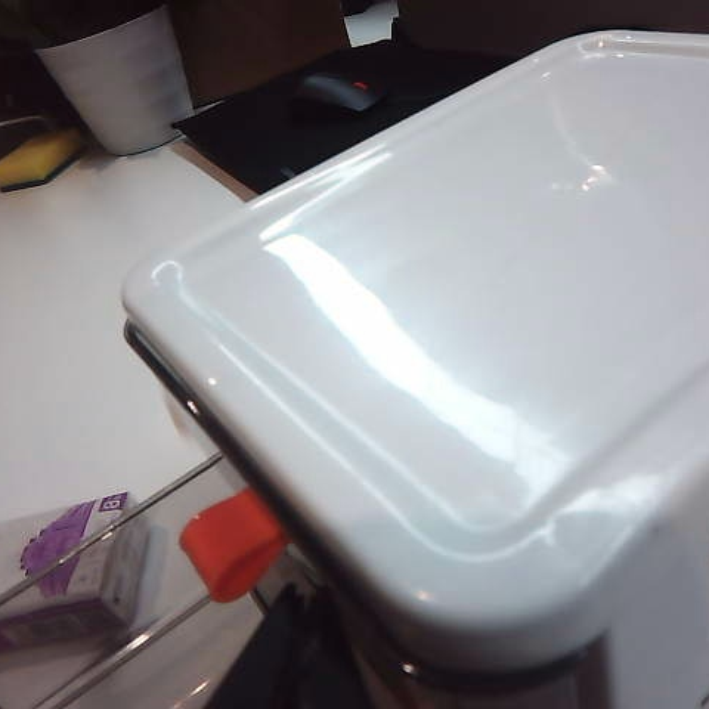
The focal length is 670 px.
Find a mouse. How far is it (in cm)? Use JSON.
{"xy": [322, 95], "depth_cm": 63.2}
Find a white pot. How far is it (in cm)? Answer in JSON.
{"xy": [121, 77], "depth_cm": 74.9}
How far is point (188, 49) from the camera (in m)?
0.821
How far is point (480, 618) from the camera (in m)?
0.072
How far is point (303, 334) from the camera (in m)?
0.119
